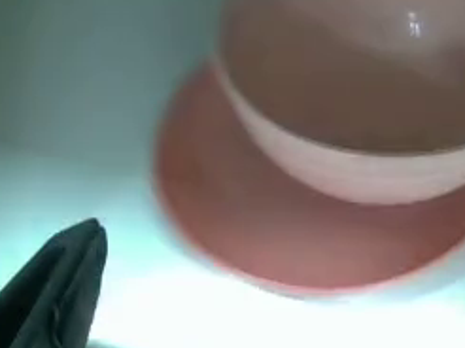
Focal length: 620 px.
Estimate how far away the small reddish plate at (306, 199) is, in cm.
26.9
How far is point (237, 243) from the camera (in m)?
0.250
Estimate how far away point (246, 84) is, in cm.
24.9
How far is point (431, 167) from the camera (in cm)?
20.1
